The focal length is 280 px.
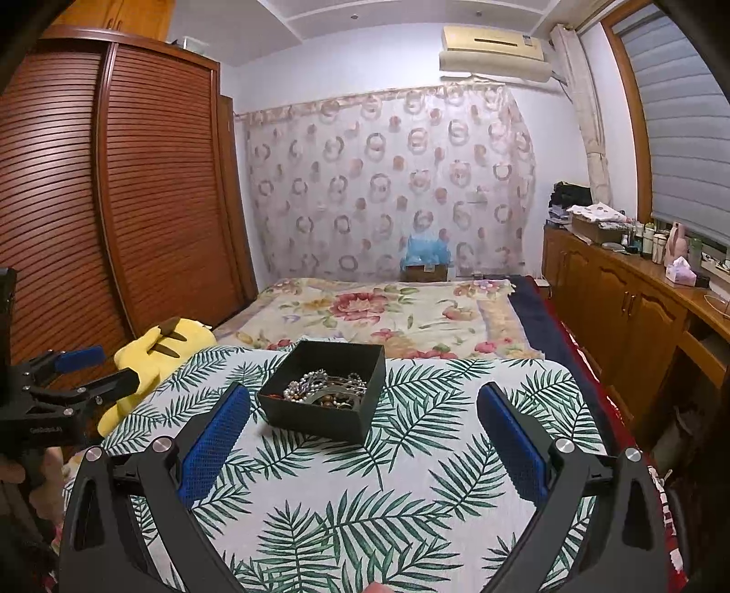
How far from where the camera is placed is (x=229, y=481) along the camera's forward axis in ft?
0.804

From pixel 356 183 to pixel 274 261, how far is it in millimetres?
1000

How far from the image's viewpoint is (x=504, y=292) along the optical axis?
1.284m

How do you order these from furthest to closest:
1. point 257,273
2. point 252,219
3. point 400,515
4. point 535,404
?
point 257,273
point 252,219
point 535,404
point 400,515

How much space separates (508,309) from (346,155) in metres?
1.629

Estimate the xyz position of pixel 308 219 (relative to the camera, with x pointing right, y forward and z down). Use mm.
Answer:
(-454, 2199, -721)

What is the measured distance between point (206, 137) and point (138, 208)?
57.7 centimetres

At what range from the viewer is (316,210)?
2.159 metres

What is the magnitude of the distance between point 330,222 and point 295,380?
1966 mm

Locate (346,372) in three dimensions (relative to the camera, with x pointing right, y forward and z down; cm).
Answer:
(-2.4, 40.5, 9.5)

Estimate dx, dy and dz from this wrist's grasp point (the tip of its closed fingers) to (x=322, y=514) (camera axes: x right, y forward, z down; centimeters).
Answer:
(-4.0, 8.4, 16.1)

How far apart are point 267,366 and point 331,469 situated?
9.51 inches

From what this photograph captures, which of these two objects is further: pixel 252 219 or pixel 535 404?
pixel 252 219

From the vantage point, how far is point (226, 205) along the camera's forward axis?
4.210 ft

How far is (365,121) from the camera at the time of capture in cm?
181.4

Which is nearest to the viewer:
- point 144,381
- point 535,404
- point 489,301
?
point 535,404

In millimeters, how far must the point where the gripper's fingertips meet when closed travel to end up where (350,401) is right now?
238

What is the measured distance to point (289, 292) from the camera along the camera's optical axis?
1472 mm

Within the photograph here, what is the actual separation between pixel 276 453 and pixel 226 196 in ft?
4.565

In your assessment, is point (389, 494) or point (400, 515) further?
point (389, 494)

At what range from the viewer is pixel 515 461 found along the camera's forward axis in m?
0.071

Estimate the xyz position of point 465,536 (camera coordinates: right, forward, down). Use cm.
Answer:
(9.0, 17.3, 20.1)

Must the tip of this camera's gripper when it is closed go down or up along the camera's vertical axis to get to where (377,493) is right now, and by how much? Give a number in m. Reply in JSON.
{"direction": "down", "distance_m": 0.146}

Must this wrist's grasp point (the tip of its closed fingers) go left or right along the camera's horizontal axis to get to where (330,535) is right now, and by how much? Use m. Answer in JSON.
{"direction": "left", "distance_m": 0.031}

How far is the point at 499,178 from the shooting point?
1.774 m

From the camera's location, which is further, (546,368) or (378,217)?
(378,217)

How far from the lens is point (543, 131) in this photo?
1.531 meters
